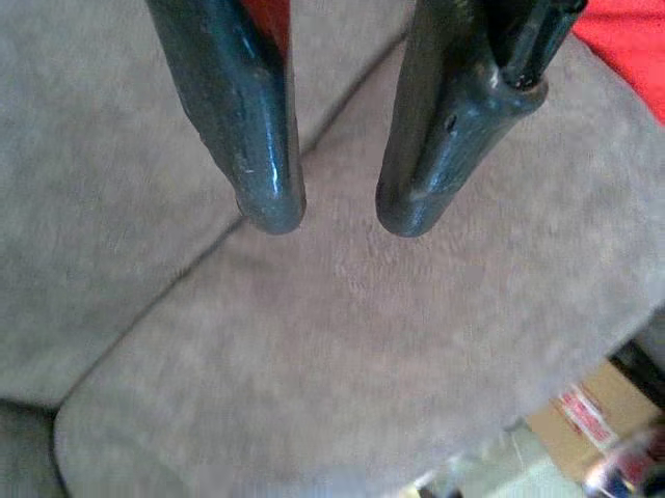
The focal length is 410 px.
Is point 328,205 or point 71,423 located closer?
point 328,205

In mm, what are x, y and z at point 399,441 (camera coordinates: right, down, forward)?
(47, 143, 301)

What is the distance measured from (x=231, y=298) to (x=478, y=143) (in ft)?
0.863

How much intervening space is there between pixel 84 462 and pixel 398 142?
0.426 meters

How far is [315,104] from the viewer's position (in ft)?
0.940

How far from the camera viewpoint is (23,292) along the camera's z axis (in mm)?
305

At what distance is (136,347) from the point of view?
0.351m

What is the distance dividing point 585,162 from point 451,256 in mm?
93

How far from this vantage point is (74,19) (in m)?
0.217

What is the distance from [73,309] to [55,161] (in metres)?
0.134

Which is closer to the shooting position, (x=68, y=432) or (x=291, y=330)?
(x=291, y=330)

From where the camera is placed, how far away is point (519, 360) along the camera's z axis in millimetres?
275

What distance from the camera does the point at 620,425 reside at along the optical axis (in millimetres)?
855

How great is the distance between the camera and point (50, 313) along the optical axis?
326 mm

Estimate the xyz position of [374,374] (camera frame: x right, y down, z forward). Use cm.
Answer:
(2.7, 8.6, 27.6)

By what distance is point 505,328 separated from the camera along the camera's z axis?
0.262m

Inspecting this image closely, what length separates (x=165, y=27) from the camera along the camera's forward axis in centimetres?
5.4

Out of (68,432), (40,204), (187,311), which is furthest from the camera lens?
(68,432)

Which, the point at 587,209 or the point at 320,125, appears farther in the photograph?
the point at 320,125

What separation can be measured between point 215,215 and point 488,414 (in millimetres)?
250

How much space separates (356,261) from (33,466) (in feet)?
1.175

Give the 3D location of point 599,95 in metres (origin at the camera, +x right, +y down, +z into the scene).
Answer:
(0.152, -0.087, 0.235)

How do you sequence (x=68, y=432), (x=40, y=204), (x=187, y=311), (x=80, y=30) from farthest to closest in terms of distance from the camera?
(x=68, y=432), (x=187, y=311), (x=40, y=204), (x=80, y=30)
